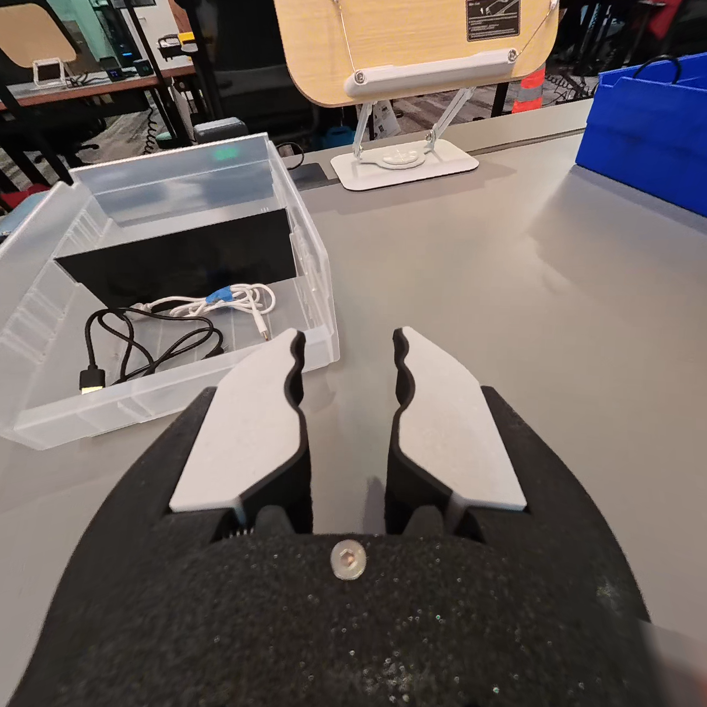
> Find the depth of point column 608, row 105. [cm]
38.2 centimetres
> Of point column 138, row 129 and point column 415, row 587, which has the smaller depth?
point column 415, row 587
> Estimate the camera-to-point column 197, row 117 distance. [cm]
255.0 centimetres
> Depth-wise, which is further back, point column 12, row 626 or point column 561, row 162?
point column 561, row 162
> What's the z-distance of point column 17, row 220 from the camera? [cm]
45.1 centimetres
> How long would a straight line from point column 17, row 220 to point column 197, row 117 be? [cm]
290.2 centimetres
